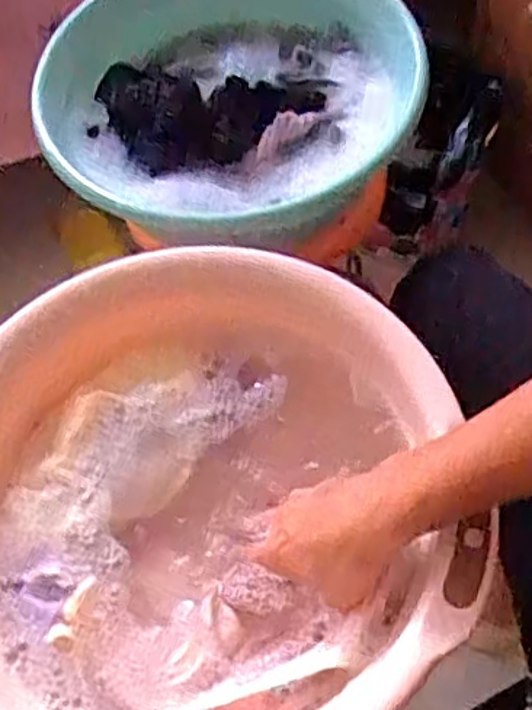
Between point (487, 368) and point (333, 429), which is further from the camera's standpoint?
point (487, 368)

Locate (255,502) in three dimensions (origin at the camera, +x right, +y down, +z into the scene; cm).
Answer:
(-0.8, 10.4, 57.5)

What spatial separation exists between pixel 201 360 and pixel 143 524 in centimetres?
13.2

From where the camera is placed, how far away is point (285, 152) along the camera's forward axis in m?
0.740

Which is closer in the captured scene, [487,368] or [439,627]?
[439,627]

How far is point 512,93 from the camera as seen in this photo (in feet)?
3.952

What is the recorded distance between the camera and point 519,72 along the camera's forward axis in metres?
1.177

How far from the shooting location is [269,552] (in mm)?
540

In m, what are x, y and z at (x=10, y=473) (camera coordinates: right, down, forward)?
(-0.185, 0.086, 0.597)

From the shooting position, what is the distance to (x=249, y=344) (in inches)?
24.63

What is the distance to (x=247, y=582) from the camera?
54.1 cm

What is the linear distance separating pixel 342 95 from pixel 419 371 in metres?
0.352

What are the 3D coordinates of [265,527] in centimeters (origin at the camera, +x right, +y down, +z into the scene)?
(0.0, 11.9, 56.3)

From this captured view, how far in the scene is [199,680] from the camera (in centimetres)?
51.6

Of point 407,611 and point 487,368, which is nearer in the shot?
point 407,611

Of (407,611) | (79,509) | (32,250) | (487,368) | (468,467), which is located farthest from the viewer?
(32,250)

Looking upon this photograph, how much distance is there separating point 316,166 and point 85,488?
1.147ft

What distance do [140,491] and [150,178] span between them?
281mm

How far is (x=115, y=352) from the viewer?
0.623m

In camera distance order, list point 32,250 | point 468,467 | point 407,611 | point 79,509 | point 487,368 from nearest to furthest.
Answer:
1. point 468,467
2. point 407,611
3. point 79,509
4. point 487,368
5. point 32,250

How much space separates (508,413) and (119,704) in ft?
0.985

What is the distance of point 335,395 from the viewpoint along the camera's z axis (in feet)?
2.016

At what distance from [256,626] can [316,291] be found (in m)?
0.237
